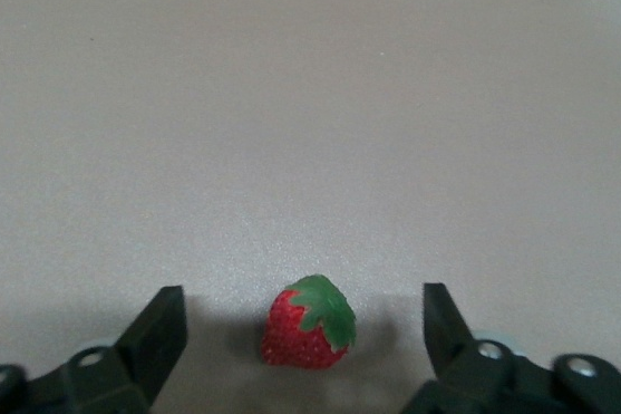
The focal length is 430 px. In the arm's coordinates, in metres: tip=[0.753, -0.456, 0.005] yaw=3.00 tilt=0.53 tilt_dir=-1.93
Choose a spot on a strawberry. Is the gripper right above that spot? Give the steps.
Strawberry: pixel (310, 330)
Spot straight below the gripper: (305, 305)
Gap right in the picture ≈ 0.001 m
Gap up in the picture ≈ -0.010 m
Picture right, in the arm's axes = (cos(yaw), sin(yaw)) = (cos(3.00), sin(3.00)) = (-0.990, 0.141)
Picture up, in the arm's axes = (-sin(yaw), cos(yaw)) = (-0.141, -0.990)
Move = gap right × picture right + gap up × picture up = 0.001 × (-0.990, 0.141) + (-0.010) × (-0.141, -0.990) = (0.000, 0.010) m
Goal = tip + move = (0.753, -0.456) + (0.000, 0.010) = (0.753, -0.446) m
Length of the move = √(0.000² + 0.010²) = 0.010 m
Lined up (within 0.02 m)? 0.010 < 0.02, so yes
